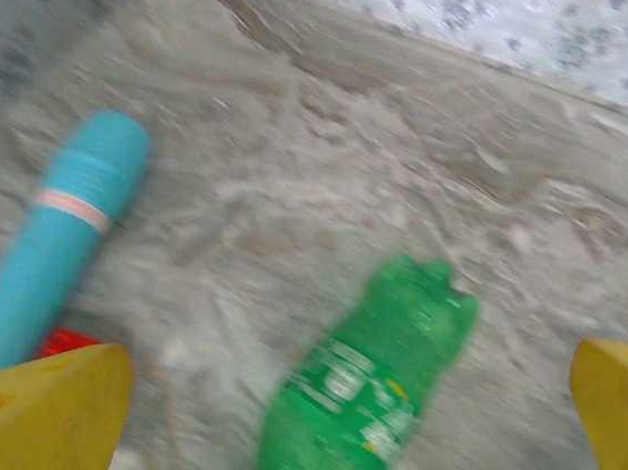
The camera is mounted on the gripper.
Right or left: which way to slide the gripper toward the long turquoise pen-like tube located at (92, 179)?
A: right
B: left
B
Say the move that gets the fingers lined up with the green label located at (338, 377).
A: left 0 cm and down 7 cm
B: left 0 cm and up 7 cm
A
What's the approach distance from the fingertips to the green label located at (338, 377)?
A: 3 cm
B: 7 cm
C: 4 cm
D: 2 cm
B
How far is the long turquoise pen-like tube located at (92, 179) from me, looking through this camera?
A: 136 cm
B: 76 cm
C: 24 cm
D: 42 cm
C
